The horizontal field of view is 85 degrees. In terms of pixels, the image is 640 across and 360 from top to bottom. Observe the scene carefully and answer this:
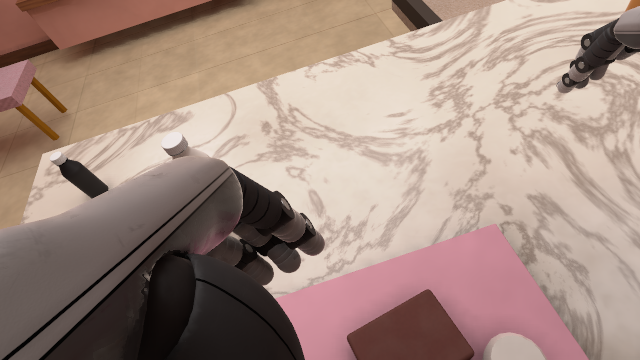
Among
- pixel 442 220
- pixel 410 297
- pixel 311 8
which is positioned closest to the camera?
pixel 410 297

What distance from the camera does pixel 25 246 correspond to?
0.073 meters

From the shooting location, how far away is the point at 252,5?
115.76 inches

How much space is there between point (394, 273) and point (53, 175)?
2.965 ft

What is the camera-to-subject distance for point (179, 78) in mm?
2496

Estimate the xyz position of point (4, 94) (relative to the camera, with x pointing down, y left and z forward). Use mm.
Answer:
(-481, 1773, 1967)

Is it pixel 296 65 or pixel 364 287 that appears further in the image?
pixel 296 65

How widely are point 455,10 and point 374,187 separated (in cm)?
117.9

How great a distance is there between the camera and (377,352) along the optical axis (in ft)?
1.539

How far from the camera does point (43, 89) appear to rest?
2.274 meters

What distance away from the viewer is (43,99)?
267.6 cm

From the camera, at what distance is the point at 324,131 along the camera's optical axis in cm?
82.7

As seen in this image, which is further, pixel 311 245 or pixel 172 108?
pixel 172 108

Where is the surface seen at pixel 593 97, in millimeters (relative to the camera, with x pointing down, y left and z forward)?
(-174, -577, 739)

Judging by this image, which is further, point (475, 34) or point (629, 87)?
point (475, 34)

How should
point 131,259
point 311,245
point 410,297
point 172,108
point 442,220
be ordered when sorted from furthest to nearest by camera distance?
point 172,108, point 442,220, point 410,297, point 311,245, point 131,259

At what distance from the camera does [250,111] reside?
0.920 m

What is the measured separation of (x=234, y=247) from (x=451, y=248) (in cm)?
43.8

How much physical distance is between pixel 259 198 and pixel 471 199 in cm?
55.6

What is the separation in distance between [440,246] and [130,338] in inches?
22.51

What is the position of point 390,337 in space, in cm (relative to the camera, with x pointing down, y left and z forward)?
(21.5, -9.6, 47.7)

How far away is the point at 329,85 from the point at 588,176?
596mm

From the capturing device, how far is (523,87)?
0.792 metres
